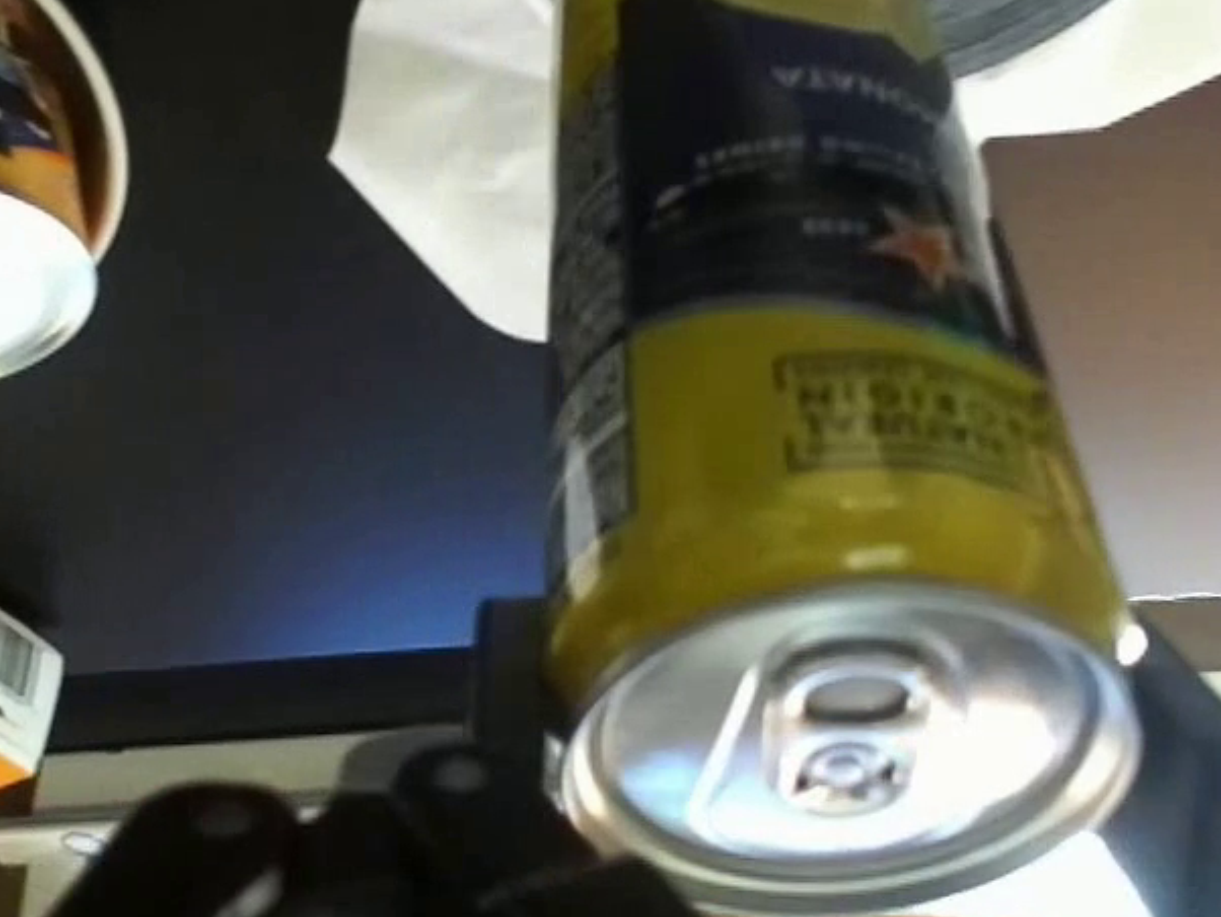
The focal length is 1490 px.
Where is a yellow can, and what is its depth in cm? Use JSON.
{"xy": [838, 597], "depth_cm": 12.8}
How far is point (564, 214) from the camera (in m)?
0.181
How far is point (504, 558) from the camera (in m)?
0.505
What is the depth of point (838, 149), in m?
0.161
